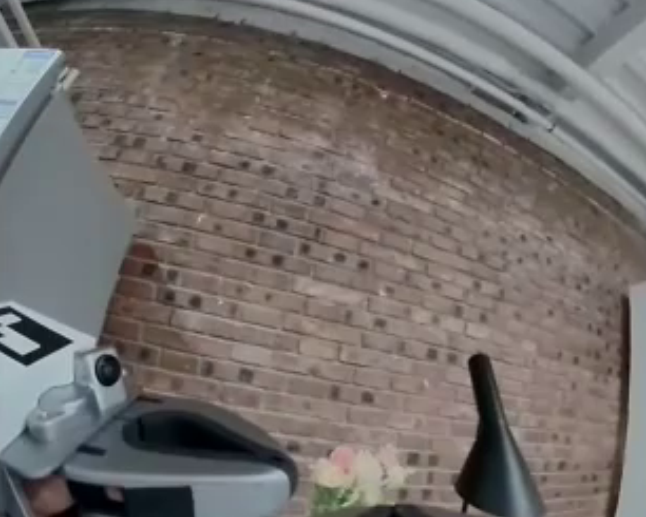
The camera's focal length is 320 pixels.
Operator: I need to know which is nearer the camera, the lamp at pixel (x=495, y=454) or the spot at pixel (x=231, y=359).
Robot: The lamp at pixel (x=495, y=454)
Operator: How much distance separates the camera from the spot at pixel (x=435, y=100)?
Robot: 140.7 cm
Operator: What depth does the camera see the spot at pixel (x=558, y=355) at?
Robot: 105.5 cm
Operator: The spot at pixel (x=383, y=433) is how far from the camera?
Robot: 85.9 cm
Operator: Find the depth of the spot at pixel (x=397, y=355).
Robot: 95.4 cm
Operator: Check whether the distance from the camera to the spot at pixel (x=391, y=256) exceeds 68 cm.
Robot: Yes
